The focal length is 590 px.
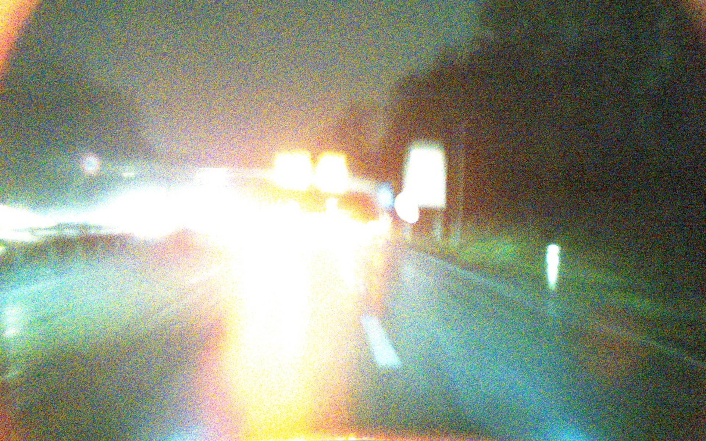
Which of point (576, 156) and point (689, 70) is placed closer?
point (689, 70)

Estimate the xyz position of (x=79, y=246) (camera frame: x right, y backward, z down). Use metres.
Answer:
(-11.17, -23.71, 1.11)

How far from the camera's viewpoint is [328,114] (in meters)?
78.4

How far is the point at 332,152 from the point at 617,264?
65134mm

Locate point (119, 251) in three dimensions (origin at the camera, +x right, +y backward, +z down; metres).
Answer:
(-9.75, -24.21, 1.36)

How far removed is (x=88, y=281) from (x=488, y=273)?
53.1 ft

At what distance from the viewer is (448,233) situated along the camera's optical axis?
123ft

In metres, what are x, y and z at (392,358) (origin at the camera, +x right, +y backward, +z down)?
(0.37, -6.64, 1.51)

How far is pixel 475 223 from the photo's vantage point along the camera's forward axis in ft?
123

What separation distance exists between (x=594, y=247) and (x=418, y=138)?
19842 mm

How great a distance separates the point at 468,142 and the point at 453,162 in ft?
26.9

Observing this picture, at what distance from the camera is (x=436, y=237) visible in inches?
1579

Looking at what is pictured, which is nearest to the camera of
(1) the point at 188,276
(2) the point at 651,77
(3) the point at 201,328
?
(3) the point at 201,328

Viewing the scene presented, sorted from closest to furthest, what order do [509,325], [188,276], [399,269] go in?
[509,325]
[188,276]
[399,269]

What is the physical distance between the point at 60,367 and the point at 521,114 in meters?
26.0

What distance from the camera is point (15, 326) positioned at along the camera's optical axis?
27.0 feet

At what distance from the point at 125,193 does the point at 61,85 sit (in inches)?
181

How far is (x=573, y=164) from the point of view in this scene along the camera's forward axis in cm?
2030

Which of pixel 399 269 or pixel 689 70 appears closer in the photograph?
pixel 689 70

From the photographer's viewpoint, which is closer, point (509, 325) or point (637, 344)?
point (637, 344)

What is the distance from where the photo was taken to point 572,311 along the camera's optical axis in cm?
990

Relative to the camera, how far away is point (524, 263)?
2054 cm

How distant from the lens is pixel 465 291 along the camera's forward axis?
492 inches
